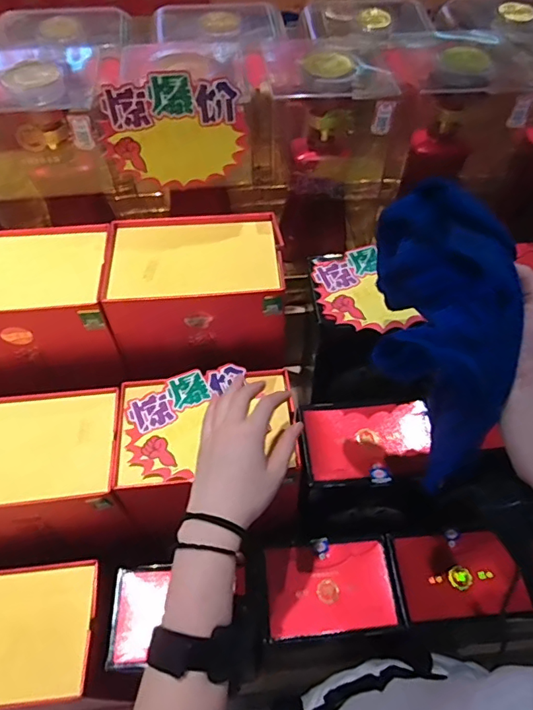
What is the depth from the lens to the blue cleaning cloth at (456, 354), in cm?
42.4
